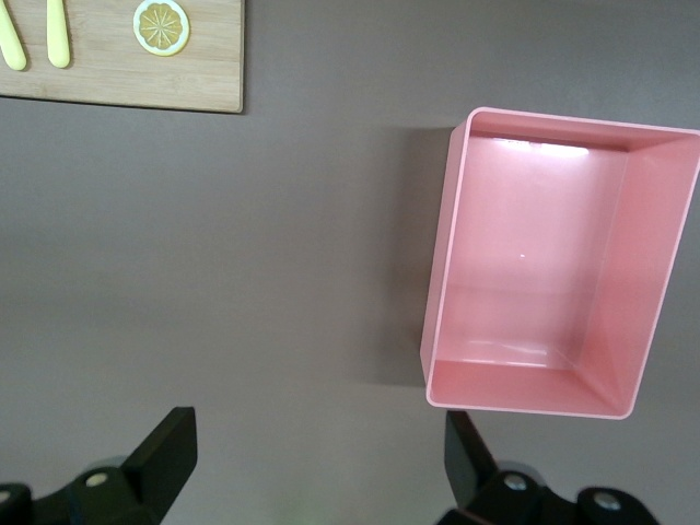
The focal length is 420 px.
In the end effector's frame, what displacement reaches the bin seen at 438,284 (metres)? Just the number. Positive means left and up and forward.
(-0.11, 0.00, 0.31)
